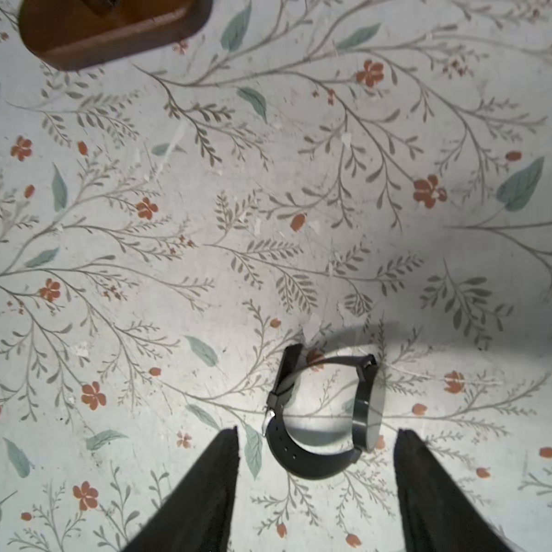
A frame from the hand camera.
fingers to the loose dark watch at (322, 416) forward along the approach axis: 6.9 centimetres
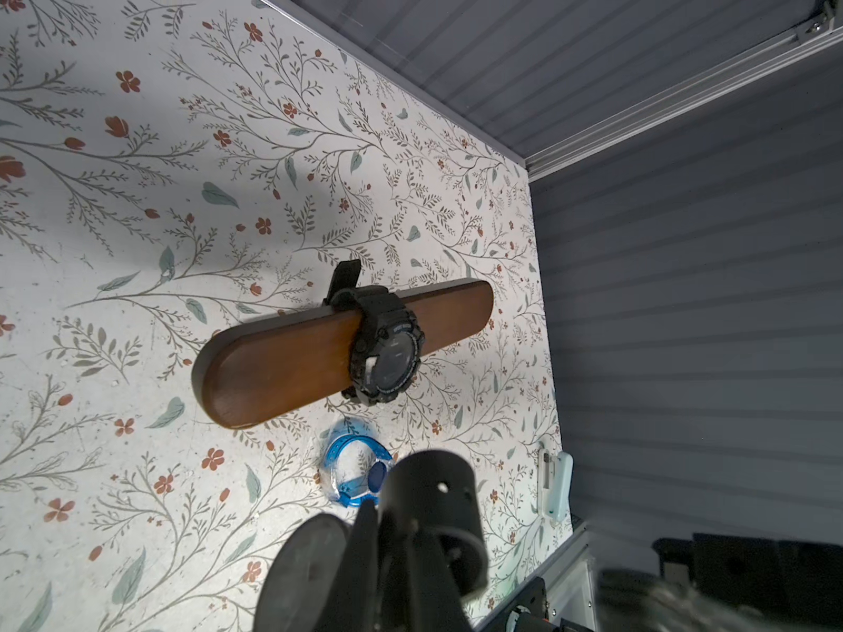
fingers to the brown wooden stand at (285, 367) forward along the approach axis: 8.3 centimetres
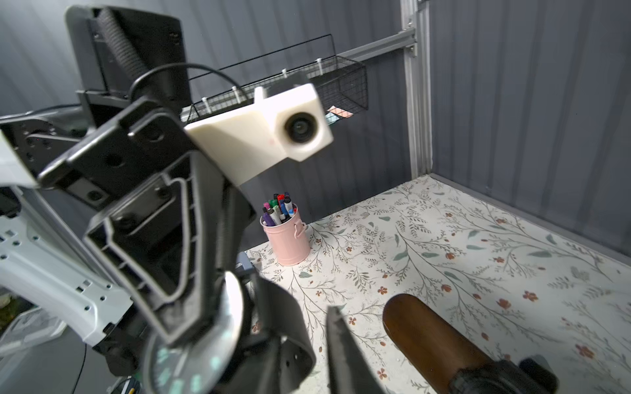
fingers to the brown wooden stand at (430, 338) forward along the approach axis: 5.8 centimetres
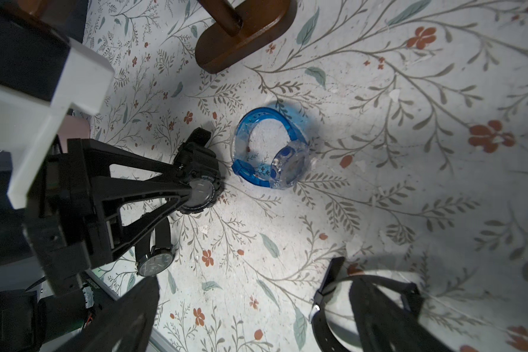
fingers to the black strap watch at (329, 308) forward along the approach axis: 3.5 centimetres
